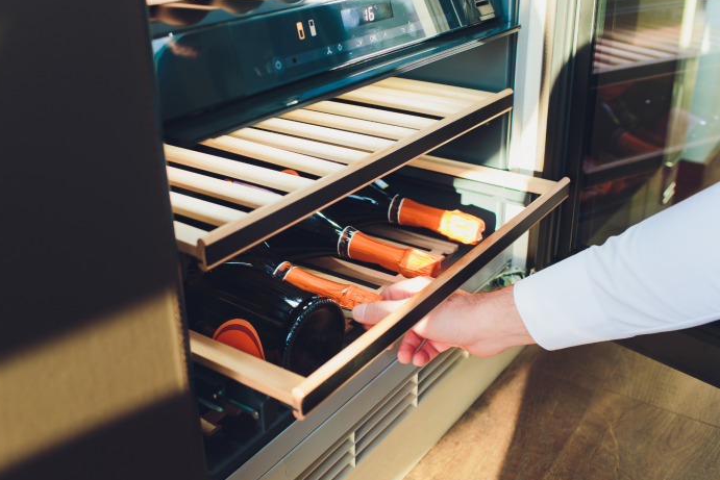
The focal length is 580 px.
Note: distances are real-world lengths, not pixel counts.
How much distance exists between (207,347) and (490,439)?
0.91 meters

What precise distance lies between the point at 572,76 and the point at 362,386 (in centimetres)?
70

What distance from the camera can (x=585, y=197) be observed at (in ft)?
4.35

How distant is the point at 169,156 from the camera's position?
0.81 meters

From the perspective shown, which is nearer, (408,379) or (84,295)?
(84,295)

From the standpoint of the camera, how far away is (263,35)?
68 cm

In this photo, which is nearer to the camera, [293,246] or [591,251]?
[591,251]

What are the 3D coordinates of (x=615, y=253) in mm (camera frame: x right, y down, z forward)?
(325, 17, 741)

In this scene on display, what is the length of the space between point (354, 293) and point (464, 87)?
522mm

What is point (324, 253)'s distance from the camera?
111cm

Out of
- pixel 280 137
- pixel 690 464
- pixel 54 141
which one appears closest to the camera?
pixel 54 141

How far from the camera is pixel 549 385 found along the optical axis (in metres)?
1.53

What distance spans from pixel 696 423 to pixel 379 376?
894 millimetres

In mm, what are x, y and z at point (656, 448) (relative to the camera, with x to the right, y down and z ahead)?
(676, 474, 1325)

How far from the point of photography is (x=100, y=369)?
0.53 metres

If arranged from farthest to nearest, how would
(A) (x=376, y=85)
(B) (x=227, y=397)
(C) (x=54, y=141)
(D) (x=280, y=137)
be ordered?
1. (A) (x=376, y=85)
2. (D) (x=280, y=137)
3. (B) (x=227, y=397)
4. (C) (x=54, y=141)

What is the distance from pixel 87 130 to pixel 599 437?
4.29ft

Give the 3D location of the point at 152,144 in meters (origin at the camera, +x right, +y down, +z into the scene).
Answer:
(-0.18, -0.08, 0.51)

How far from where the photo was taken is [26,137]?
1.43 ft

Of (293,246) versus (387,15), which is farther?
(293,246)

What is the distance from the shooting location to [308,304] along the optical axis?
0.79 meters

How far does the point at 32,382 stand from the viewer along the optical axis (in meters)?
0.48

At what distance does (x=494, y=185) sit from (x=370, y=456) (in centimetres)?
56
